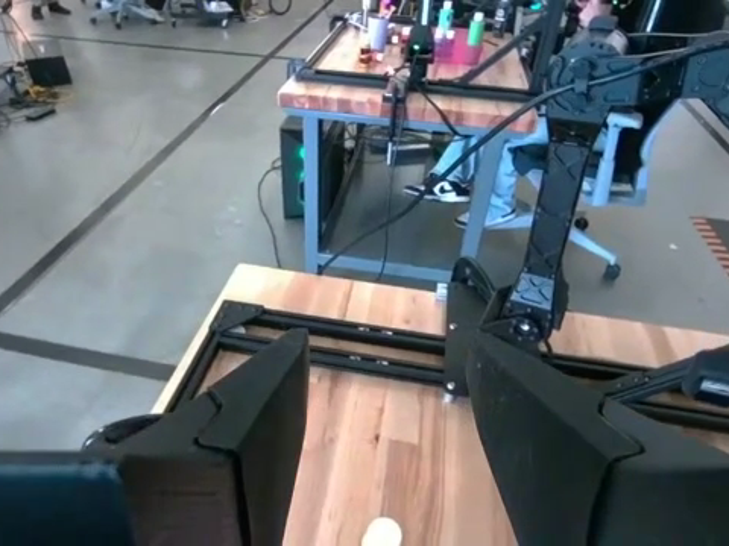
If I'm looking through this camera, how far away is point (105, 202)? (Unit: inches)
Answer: 96.3 inches
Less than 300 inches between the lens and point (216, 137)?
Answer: Yes
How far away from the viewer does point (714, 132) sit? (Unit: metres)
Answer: 3.711 metres
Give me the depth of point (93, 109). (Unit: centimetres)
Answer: 332.5 centimetres
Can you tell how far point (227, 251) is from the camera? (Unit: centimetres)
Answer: 220.4 centimetres
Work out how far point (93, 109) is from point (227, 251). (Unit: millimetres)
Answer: 1975 millimetres
